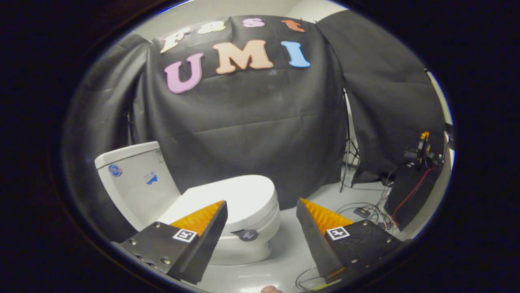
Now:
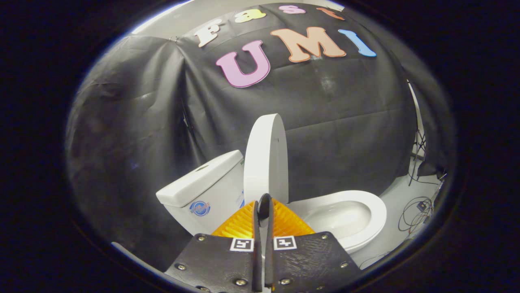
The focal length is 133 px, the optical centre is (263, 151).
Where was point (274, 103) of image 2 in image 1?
[197, 107]
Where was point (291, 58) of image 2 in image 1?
[217, 70]
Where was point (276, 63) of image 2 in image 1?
[206, 74]
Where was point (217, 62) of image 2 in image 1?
[165, 69]
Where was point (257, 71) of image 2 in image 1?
[190, 80]
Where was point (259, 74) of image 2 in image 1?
[191, 82]
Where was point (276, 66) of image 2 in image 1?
[206, 76]
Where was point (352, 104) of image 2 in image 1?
[264, 110]
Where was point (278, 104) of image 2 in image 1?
[199, 109]
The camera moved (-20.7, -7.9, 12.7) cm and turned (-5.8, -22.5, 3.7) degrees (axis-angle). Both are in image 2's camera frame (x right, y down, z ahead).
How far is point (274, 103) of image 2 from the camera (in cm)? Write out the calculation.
Match in image 1: (197, 107)
Lens distortion: too large to triangulate
Depth by eye ≈ 68.8 cm
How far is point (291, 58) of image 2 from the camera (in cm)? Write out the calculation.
Match in image 1: (217, 70)
Lens distortion: too large to triangulate
Depth by eye ≈ 54.6 cm
